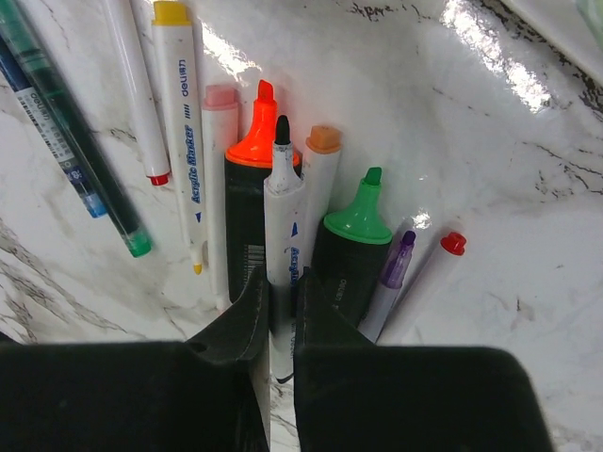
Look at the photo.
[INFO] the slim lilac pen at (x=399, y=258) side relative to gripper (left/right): Right
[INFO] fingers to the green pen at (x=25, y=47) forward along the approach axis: 0.06m
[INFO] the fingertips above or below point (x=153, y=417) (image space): Above
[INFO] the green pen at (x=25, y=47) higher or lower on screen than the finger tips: Higher
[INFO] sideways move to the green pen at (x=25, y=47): 0.10m left
